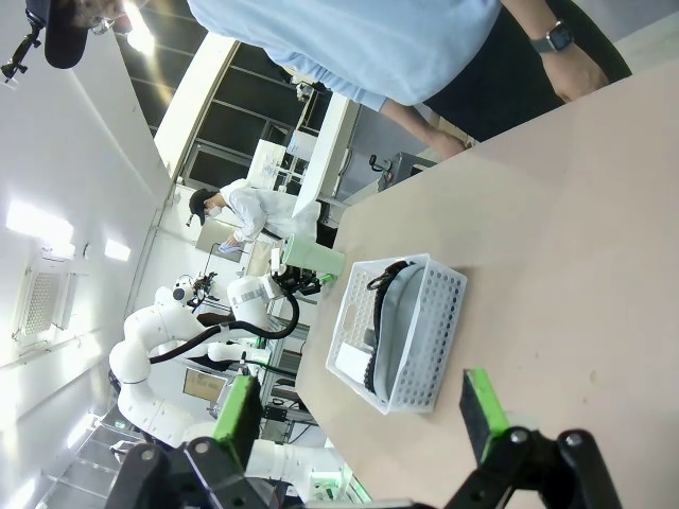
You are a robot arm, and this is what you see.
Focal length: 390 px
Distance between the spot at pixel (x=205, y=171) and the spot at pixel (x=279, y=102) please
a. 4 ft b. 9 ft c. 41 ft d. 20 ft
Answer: a
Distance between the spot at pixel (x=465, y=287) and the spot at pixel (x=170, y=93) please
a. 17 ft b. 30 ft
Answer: a
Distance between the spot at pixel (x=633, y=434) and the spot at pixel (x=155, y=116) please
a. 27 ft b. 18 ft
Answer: b
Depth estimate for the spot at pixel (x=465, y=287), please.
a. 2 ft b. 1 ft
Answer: a
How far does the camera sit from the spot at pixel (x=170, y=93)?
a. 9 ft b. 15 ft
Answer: b
